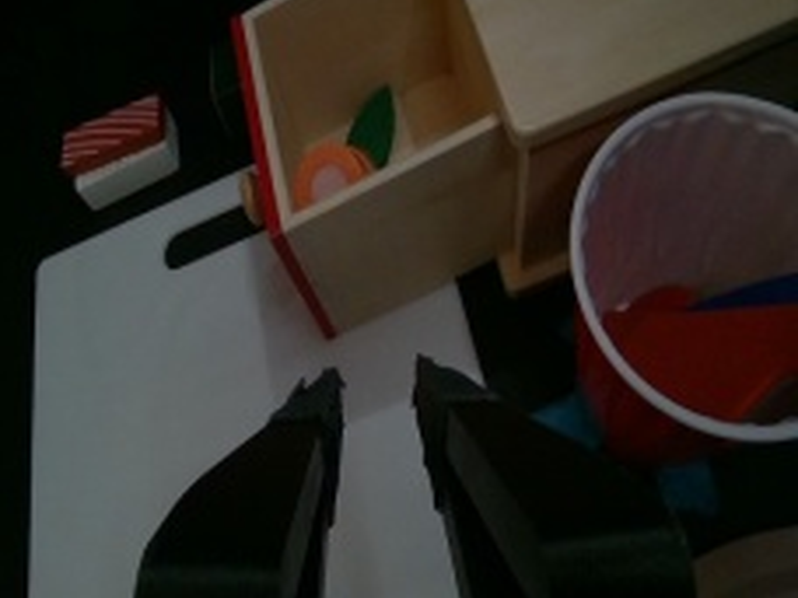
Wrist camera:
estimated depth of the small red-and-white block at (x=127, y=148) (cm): 38.4
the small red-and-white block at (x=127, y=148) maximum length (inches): 2.9
